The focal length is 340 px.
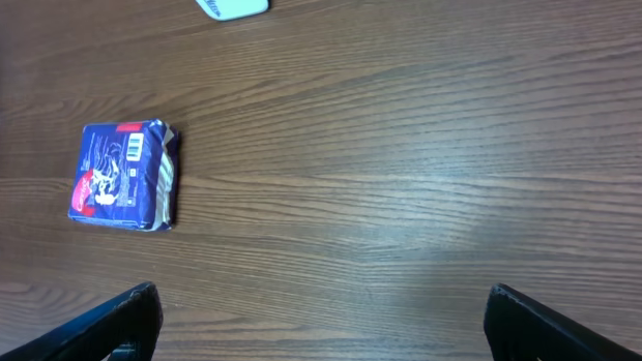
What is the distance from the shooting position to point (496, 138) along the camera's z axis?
0.33 meters

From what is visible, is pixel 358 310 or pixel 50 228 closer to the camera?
pixel 358 310

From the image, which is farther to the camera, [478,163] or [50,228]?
[50,228]

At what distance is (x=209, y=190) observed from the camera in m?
0.42

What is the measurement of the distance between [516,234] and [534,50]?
181 millimetres

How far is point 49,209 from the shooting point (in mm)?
510

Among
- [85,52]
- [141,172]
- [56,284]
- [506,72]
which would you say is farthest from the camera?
[85,52]

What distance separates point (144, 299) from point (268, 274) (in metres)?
0.30

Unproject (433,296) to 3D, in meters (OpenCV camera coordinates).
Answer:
(0.109, 0.112, 0.324)

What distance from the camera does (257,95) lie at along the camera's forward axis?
0.42 metres

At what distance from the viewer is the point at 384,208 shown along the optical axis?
0.35 m

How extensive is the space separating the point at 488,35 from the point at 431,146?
0.419 feet

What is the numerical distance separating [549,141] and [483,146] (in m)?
0.06

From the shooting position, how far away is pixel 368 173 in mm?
361

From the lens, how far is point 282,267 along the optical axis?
377 mm

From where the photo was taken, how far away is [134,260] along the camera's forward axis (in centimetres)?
44.5

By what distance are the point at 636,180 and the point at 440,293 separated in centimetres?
19.4

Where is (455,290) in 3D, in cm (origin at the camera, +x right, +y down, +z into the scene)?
(12.8, 10.5, 31.9)

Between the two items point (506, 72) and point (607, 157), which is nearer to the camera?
point (607, 157)

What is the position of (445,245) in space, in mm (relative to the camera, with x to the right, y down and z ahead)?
(122, 64, 327)

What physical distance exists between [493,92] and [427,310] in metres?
0.23

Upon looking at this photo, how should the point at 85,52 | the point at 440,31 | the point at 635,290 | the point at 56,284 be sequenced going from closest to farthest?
the point at 635,290 < the point at 440,31 < the point at 56,284 < the point at 85,52

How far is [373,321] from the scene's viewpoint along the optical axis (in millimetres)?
339
